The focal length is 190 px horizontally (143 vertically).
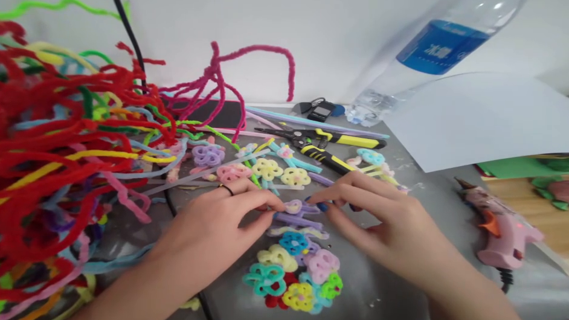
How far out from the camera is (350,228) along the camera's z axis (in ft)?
0.576

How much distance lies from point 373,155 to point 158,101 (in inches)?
11.13

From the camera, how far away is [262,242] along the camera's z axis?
20.1 centimetres

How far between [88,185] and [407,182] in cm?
38.5

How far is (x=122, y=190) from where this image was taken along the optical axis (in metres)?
0.126

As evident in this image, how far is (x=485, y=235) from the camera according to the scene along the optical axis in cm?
30.9

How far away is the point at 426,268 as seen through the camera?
15.6 cm

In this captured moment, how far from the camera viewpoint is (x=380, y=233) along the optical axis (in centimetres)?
17.0

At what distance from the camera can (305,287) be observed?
17.4 centimetres

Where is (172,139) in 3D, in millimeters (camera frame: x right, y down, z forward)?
(-118, -29, 178)

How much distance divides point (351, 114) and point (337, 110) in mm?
25

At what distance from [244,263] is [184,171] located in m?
0.155

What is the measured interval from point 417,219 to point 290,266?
0.118 meters

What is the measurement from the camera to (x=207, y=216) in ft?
0.403

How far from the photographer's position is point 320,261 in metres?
0.191

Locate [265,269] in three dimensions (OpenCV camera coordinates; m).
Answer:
(-0.018, 0.135, 0.166)

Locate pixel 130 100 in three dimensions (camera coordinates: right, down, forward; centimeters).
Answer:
(-10.7, -5.6, 11.4)
